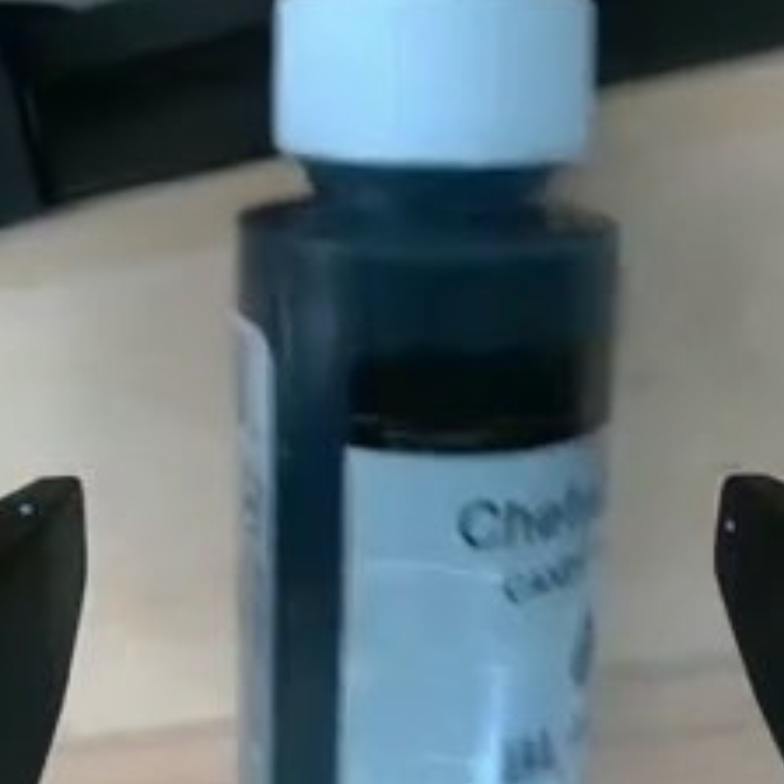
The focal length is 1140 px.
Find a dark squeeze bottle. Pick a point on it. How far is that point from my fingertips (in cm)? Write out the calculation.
Where the fingertips would meet: pixel (409, 516), depth ≈ 11.0 cm
Dark squeeze bottle: pixel (421, 274), depth ≈ 8.3 cm
Ahead = object depth - fingertip depth = 8.3 - 11.0 = -2.7 cm
Right of the fingertips ≈ -0.2 cm
Down from the fingertips ≈ -2.2 cm
Straight-line distance = sqrt(ahead^2 + right^2 + down^2) = sqrt((-2.7)^2 + (-0.2)^2 + (-2.2)^2) = 3.5 cm
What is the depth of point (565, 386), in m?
0.085
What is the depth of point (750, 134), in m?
0.107
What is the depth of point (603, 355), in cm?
8.8
